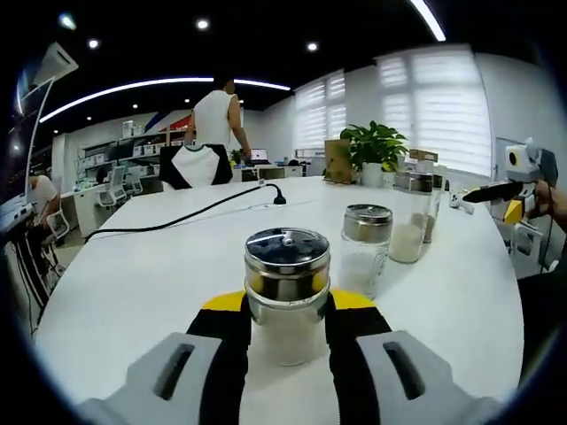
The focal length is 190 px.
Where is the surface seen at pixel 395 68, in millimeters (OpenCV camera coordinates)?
(1558, -2085, 1792)

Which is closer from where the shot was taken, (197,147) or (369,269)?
(369,269)

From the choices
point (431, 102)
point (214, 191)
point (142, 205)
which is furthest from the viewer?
point (431, 102)

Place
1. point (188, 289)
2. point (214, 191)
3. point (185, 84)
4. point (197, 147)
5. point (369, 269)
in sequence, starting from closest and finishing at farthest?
1. point (369, 269)
2. point (188, 289)
3. point (214, 191)
4. point (197, 147)
5. point (185, 84)

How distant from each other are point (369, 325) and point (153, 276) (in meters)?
0.236

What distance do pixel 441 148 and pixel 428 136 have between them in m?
0.236

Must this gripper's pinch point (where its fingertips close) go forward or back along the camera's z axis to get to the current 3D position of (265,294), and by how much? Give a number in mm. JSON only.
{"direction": "back", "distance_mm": 45}

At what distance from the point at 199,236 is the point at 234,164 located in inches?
110.59

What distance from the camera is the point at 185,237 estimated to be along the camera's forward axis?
29.5 centimetres

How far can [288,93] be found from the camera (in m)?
4.078

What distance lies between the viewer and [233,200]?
22.68 inches

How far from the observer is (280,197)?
522 mm

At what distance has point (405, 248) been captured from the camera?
0.679 ft

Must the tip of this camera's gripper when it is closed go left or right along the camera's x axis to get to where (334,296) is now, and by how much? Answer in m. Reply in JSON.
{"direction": "right", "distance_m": 0.028}

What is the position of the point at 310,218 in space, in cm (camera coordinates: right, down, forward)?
(4.7, 1.8, 41.4)

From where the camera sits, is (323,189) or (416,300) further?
(323,189)

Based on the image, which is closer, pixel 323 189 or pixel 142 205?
pixel 142 205

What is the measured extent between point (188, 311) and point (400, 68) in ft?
10.409

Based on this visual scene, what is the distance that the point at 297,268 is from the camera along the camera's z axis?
0.076 m

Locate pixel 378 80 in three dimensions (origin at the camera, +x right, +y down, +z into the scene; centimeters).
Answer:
(137.6, -201.2, 210.3)

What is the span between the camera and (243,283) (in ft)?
0.615

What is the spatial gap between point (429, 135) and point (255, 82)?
10.897 ft

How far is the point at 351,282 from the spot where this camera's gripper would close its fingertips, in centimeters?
6.5

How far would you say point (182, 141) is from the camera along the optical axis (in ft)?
13.103

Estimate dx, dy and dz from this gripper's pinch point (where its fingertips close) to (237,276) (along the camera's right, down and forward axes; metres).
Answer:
(-0.057, 0.026, 0.075)

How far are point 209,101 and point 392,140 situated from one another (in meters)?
1.410

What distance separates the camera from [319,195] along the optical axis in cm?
67.3
